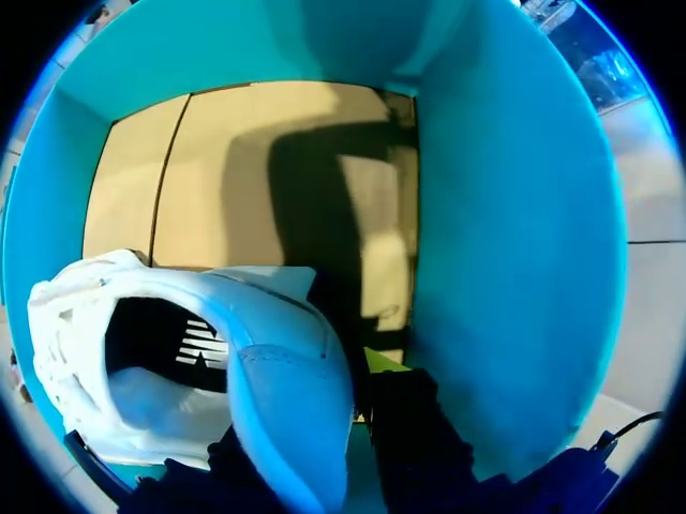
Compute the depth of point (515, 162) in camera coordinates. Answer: 6.1 centimeters
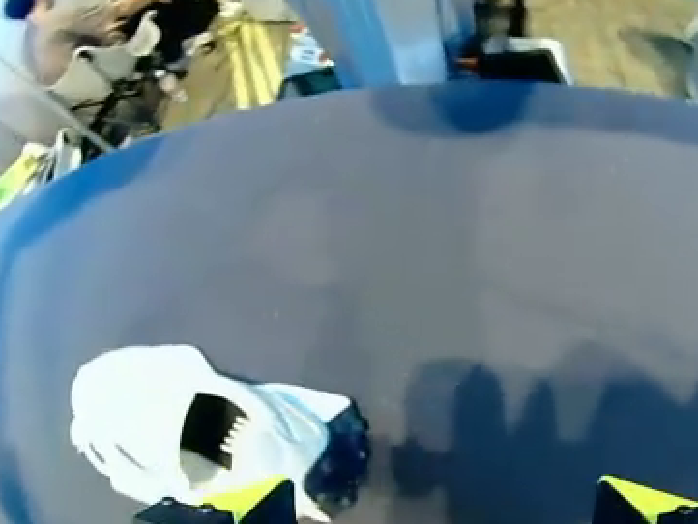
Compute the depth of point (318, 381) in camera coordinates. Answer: 30.0 centimeters
